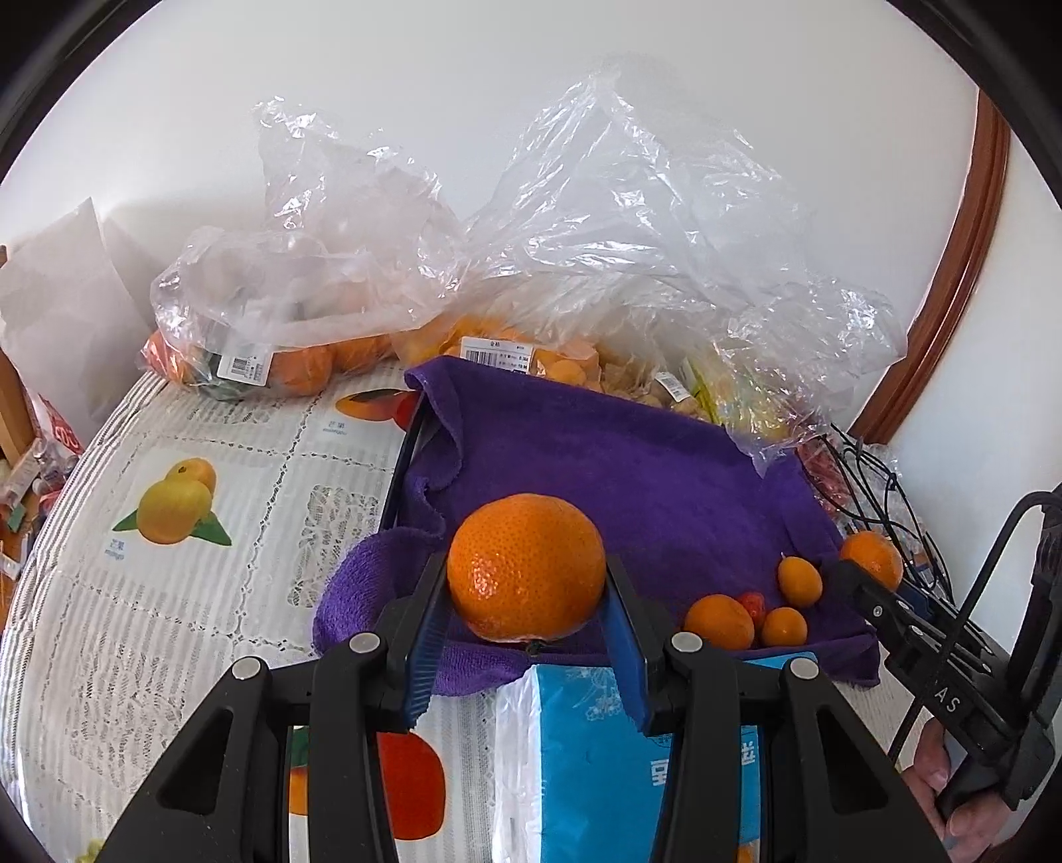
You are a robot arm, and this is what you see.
Relative to where the purple towel at (630, 465) is, is the large orange at (526, 575) closer to the lens or farther from it?
Answer: closer
Looking at the purple towel at (630, 465), would the blue tissue pack have to come closer to the camera or go farther from it to end up there?
Answer: farther
Is the large orange at (526, 575) narrow enough relative to a 2 cm gripper opening?
Answer: no
Considering only the vertical axis of the image, is the purple towel at (630, 465) down or up from the blue tissue pack?
Answer: up
Toward the large orange at (526, 575), does the blue tissue pack need to move up or down in the image?
Answer: up
